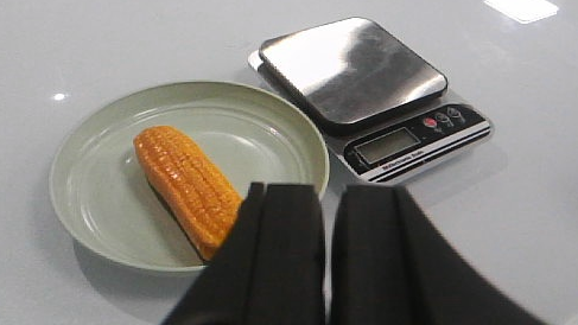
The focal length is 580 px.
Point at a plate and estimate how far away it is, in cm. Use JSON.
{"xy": [259, 139], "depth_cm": 48.7}
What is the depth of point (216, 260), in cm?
8.6
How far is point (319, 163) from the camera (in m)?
0.444
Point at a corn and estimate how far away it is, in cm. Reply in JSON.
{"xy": [203, 202], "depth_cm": 37.7}
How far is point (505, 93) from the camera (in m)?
0.590
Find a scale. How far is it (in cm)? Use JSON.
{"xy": [385, 110], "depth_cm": 48.6}
